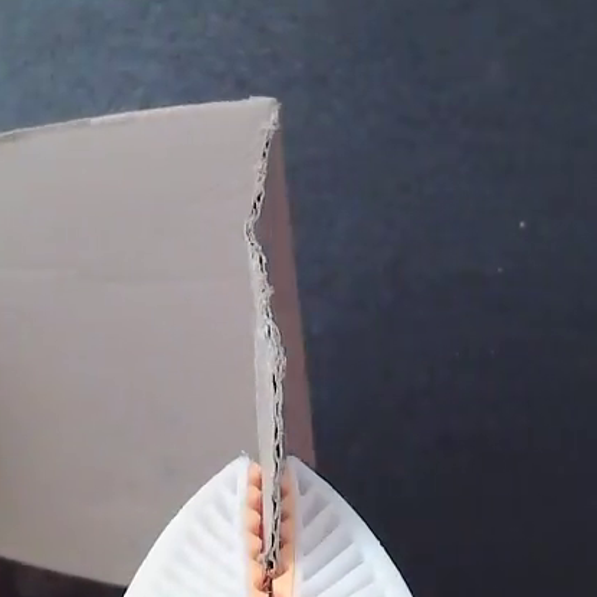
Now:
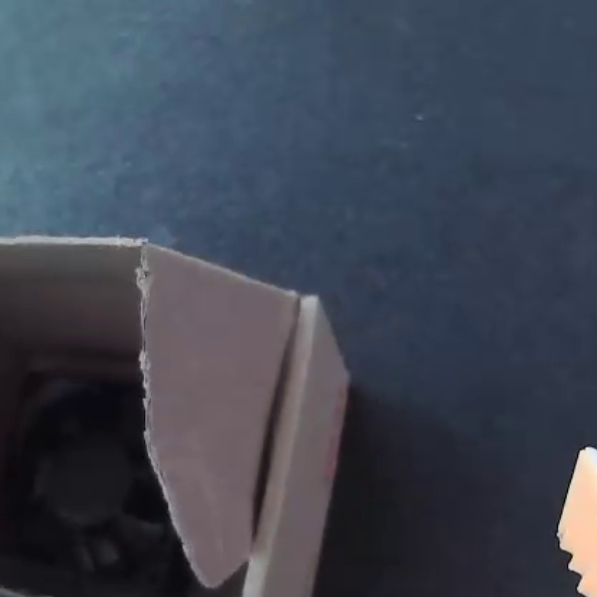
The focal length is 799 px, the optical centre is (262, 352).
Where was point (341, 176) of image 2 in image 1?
[416, 309]
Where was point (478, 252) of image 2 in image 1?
[590, 440]
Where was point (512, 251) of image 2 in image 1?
out of view
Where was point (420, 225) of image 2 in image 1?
[518, 395]
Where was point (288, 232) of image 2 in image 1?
[342, 393]
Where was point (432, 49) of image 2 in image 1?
[541, 107]
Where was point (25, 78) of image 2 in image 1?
[12, 122]
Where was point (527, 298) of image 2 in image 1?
out of view
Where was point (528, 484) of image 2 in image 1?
out of view
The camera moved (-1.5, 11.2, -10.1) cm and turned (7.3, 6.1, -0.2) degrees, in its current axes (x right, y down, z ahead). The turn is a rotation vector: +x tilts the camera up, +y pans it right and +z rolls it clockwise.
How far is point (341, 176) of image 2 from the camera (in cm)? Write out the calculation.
Same point in image 1: (416, 309)
Lens distortion: small
Without the rotation = (416, 309) rotated by (-7.3, -6.1, 0.2) degrees = (329, 411)
Shift in y = 411 − 176 = 235 px
Pixels from centre = 411 − 352 = 59 px
Depth = (focal length × move down − pixels from centre × move ahead) / shift = (799 × 11.2 − 59 × (-10.1)) / 235 = (8948.8 − (-595.9)) / 235 = 9544.7 / 235 = 40.6 cm
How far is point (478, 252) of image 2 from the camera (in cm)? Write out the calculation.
Same point in image 1: (590, 440)
Lens distortion: too large to triangulate
Depth ≈ 36.3 cm
